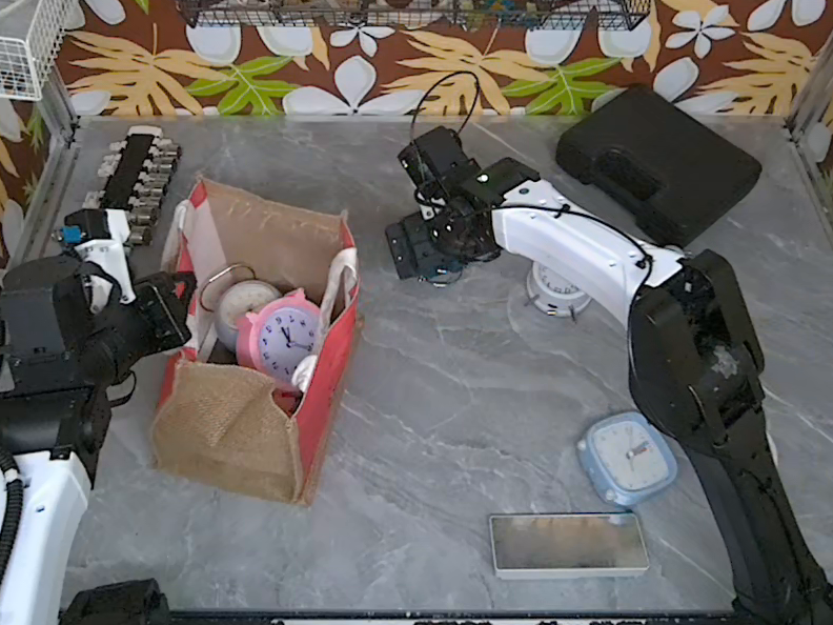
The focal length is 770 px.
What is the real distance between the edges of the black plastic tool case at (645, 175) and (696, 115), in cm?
13.7
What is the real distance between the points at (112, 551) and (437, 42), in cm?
77.7
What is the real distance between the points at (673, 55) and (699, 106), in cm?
12.8
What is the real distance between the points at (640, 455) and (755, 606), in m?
0.218
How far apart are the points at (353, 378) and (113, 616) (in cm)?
38.4
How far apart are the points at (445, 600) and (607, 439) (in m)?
0.248
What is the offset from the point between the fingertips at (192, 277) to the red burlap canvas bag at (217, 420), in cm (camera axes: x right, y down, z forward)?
3.3, 13.8, -3.4
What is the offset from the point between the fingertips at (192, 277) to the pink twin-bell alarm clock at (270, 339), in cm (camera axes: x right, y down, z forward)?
7.1, 7.4, 5.6
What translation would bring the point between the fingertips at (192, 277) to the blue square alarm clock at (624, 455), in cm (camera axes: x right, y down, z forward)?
46.3, 20.5, 6.4
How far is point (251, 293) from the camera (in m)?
0.923
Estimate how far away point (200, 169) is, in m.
1.166
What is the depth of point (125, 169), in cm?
114.0
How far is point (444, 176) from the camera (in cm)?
80.2
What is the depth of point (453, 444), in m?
0.901
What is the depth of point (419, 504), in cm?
85.9
